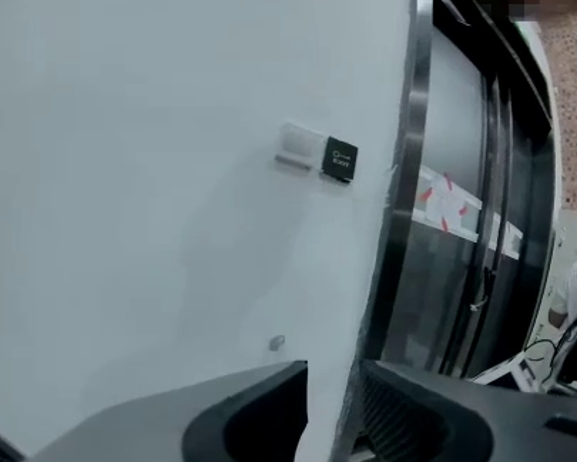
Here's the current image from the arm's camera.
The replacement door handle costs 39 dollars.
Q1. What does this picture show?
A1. A tilted view of a pale wall with a small white fitting and a black square on it, beside a metal-framed glass door, with dark gripper fingers at the bottom.

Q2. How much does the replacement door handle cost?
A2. 39 dollars.

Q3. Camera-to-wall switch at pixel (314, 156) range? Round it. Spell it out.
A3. forty-seven centimetres

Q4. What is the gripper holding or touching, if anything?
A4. Nothing that can be seen.

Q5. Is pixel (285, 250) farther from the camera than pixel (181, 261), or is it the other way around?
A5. pixel (285, 250)

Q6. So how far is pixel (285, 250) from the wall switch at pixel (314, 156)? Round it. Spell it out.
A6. twenty-two centimetres

